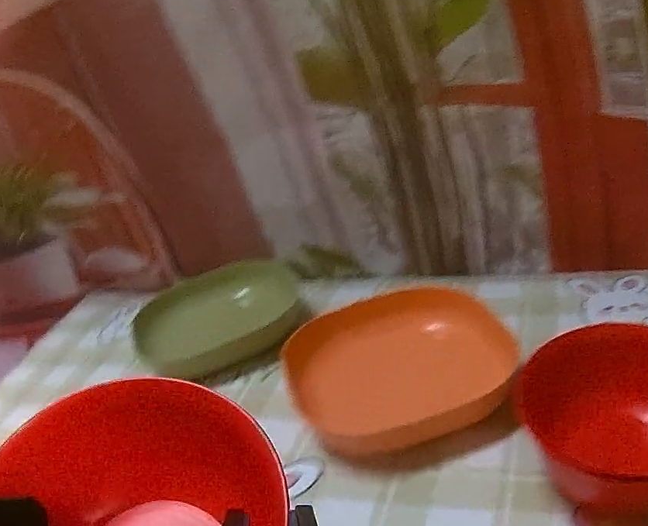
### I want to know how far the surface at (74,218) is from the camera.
about 66.0 cm

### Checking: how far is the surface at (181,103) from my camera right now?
about 55.3 cm

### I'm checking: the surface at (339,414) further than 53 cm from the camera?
no

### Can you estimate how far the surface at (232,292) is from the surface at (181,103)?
about 19.8 cm

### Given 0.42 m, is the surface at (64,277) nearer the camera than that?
no

